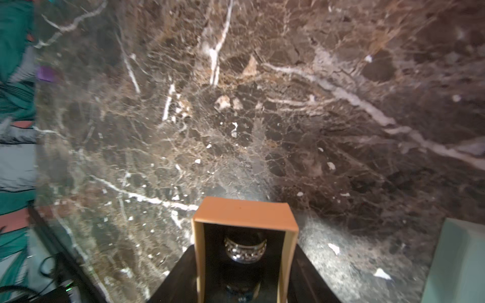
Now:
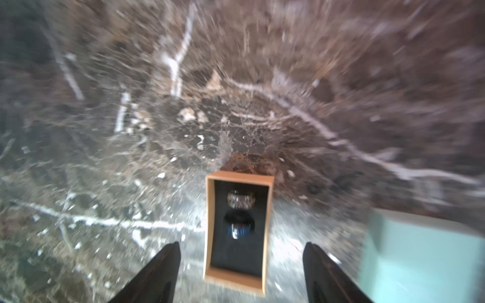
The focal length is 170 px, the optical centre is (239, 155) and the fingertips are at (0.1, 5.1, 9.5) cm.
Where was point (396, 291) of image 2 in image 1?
out of view
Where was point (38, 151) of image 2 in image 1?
[108, 137]
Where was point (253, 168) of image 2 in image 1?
[287, 158]
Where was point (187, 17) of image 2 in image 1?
[228, 6]
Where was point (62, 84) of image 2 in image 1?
[127, 81]
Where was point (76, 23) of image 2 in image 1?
[138, 27]
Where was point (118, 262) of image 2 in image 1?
[159, 237]
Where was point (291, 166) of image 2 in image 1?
[332, 157]
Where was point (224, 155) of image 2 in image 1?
[257, 143]
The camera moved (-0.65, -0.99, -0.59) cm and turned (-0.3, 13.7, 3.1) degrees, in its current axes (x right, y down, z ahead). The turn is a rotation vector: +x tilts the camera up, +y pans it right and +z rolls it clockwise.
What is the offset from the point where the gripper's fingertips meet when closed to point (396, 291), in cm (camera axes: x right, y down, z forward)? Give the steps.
Same point in image 1: out of view, so can't triangulate
Estimated depth ≈ 11.0 cm
Right of the camera ≈ 10.2 cm
Down from the camera ≈ 8.2 cm
From the fingertips = (right, down, depth) − fingertips = (10.2, 8.2, 11.0) − (0.1, 5.1, 9.5) = (10.1, 3.1, 1.5) cm
Would closing now pinch that exact spot? no
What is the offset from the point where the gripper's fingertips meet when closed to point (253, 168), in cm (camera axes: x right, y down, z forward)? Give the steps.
Same point in image 1: (287, 158)
Lens distortion: small
Without the rotation = (287, 158) rotated by (0.3, -13.7, -3.1) degrees = (245, 156)
Shift in y = 156 − 168 = -12 px
Pixels from centre = 156 − 155 = 1 px
Depth = (focal length × move down − pixels from centre × move ahead) / shift = (170 × (-0.99) − 1 × (-0.59)) / (-12) = (-168.3 − (-0.59)) / (-12) = -167.71 / (-12) = 14.0 cm
Right of the camera = (x − centre x) × depth / focal length = (253 − 239) × 14.0 / 170 = 1.2 cm
Down from the camera = (y − centre y) × depth / focal length = (168 − 155) × 14.0 / 170 = 1.1 cm
From the fingertips = (right, down, depth) − fingertips = (1.2, 1.1, 14.0) − (0.1, 5.1, 9.5) = (1.1, -4.0, 4.5) cm
Would closing now pinch that exact spot? no
